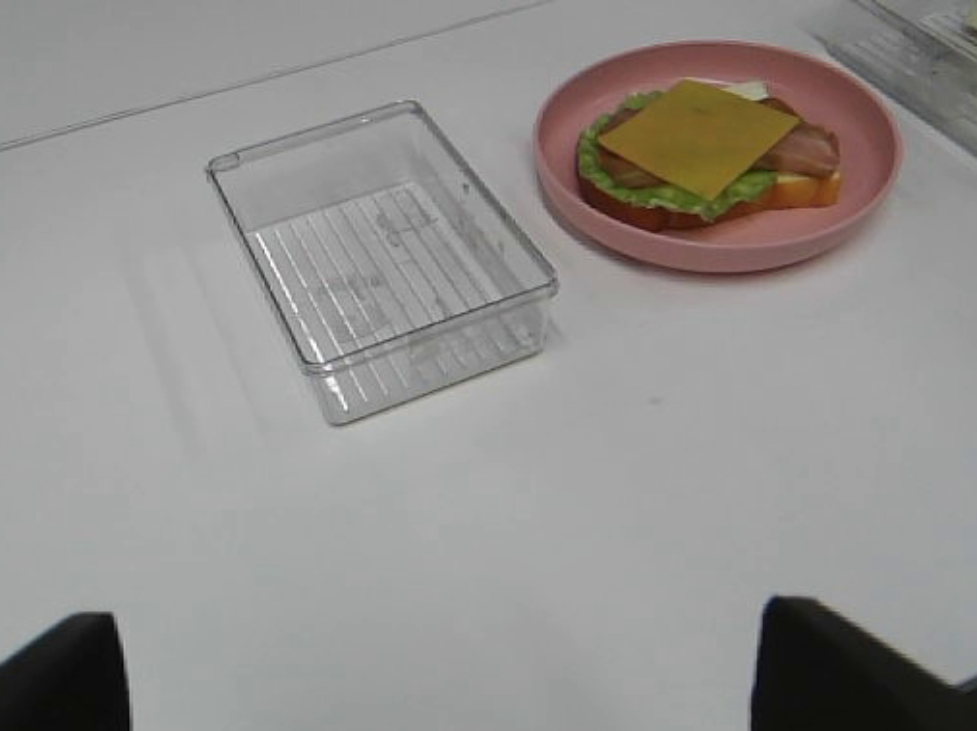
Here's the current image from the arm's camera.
the sandwich at (690, 155) width, estimated (mm) = 150
the pink plate at (771, 240)–the sandwich at (690, 155) distance (mm) = 67
the sandwich at (690, 155) camera range (mm) = 547
the pink plate at (771, 240) camera depth (mm) = 538
